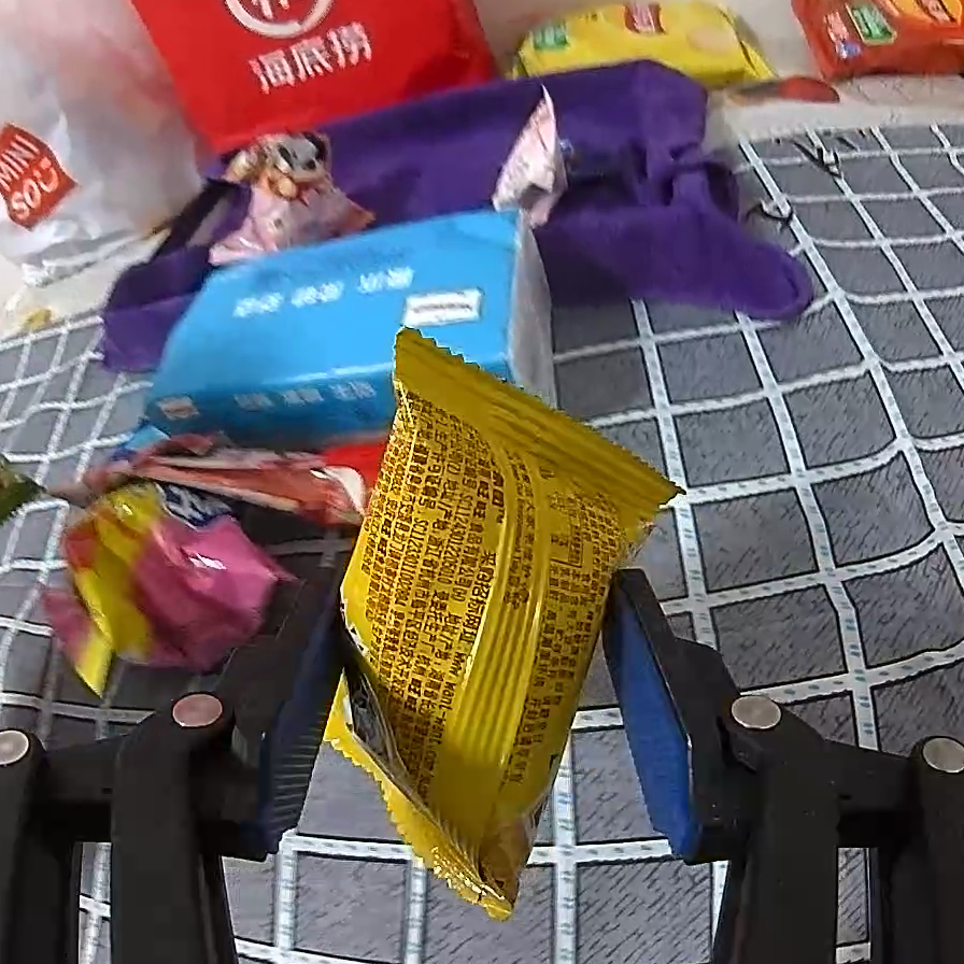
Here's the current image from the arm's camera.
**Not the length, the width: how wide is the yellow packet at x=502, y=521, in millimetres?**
Close to 39mm.

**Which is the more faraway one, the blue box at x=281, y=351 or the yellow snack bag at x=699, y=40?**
The yellow snack bag sits farther back.

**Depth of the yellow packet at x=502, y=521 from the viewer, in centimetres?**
Roughly 9.0cm from the viewpoint.

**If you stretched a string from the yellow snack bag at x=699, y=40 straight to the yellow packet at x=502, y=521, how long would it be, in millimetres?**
Just about 450mm.

